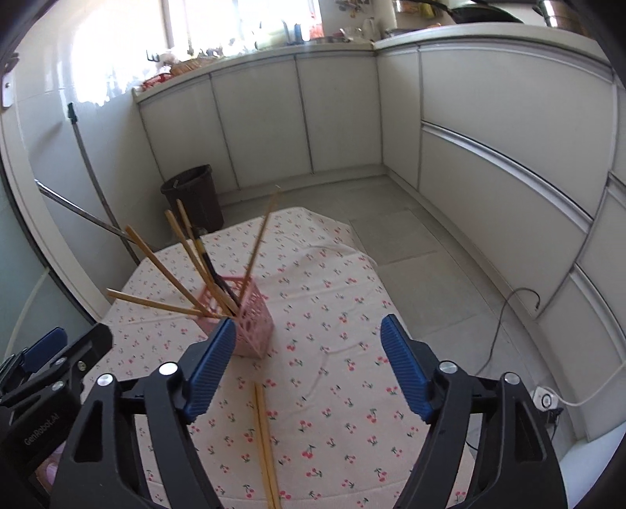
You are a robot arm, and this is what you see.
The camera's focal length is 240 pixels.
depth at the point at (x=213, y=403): 10.5 in
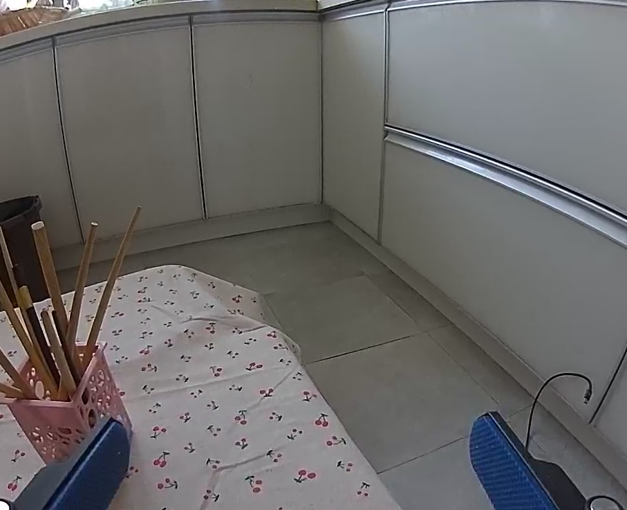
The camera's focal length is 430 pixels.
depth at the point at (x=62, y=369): 10.2 in
